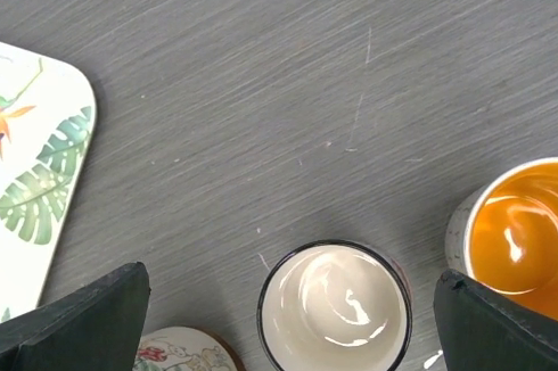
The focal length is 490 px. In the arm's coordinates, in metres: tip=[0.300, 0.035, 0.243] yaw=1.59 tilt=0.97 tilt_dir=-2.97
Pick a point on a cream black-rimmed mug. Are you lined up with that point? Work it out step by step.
Cream black-rimmed mug: at (335, 297)
Where the gripper would land, going straight down: (345, 268)
Offset right in the image ≈ -0.007 m
Offset up in the image ≈ -0.017 m
Image right, in the arm's axes = (cos(yaw), sin(yaw)) = (cos(1.59), sin(1.59)) = (-0.019, 1.000)
Image up, in the arm's axes = (-sin(yaw), cos(yaw)) = (-1.000, -0.019)
Move = offset right × image right + offset up × image up = -0.007 × (-0.019, 1.000) + (-0.017) × (-1.000, -0.019) = (0.017, -0.007) m
Target = tip + move = (0.300, 0.035) + (0.017, -0.007) = (0.317, 0.028) m
Length of the move = √(0.017² + (-0.007)²) = 0.018 m
Lined up (within 0.02 m)? 0.018 < 0.02, so yes
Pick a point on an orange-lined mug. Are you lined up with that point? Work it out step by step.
Orange-lined mug: at (554, 238)
Where the gripper would land, going straight down: (345, 268)
Offset right in the image ≈ 0.133 m
Offset up in the image ≈ 0.018 m
Image right, in the arm's axes = (cos(yaw), sin(yaw)) = (cos(1.59), sin(1.59)) = (-0.019, 1.000)
Image up, in the arm's axes = (-sin(yaw), cos(yaw)) = (-1.000, -0.019)
Move = offset right × image right + offset up × image up = 0.133 × (-0.019, 1.000) + 0.018 × (-1.000, -0.019) = (-0.021, 0.133) m
Target = tip + move = (0.300, 0.035) + (-0.021, 0.133) = (0.279, 0.168) m
Length of the move = √((-0.021)² + 0.133²) = 0.135 m
Lined up (within 0.02 m)? 0.135 ≥ 0.02, so no
